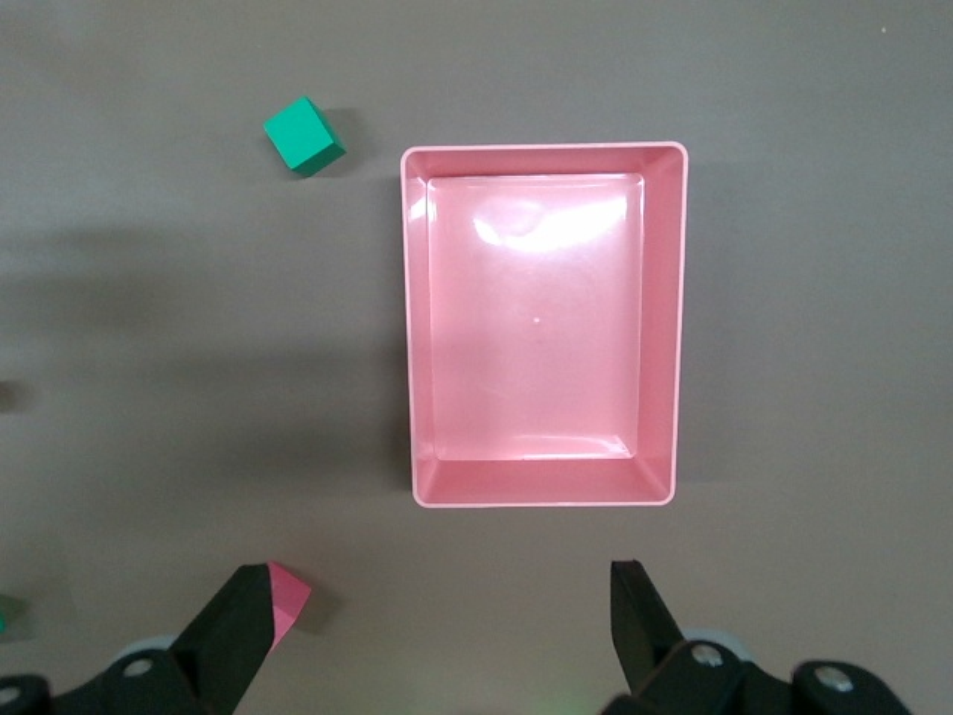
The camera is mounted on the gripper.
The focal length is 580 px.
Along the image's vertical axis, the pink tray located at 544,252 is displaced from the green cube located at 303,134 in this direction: down.
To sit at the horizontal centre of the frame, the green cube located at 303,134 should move right.
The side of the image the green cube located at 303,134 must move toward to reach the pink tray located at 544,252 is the right.
